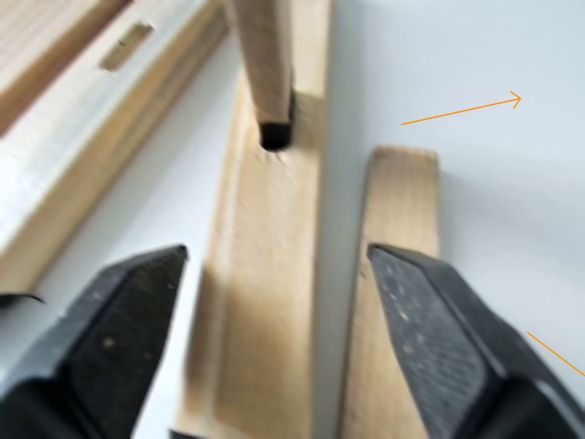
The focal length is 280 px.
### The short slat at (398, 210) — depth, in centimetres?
11.0 cm

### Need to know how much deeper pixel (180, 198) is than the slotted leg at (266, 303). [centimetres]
4.3 cm

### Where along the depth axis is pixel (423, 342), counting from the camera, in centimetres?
6.6 cm

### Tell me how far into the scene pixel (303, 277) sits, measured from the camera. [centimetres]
8.8 cm

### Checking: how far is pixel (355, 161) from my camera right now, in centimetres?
12.9 cm

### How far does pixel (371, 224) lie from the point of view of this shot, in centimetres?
10.9 cm

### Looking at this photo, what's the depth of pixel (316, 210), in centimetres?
9.6 cm

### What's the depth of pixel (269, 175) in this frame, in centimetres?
10.0 cm

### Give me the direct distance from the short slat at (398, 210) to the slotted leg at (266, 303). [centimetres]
6.4 cm

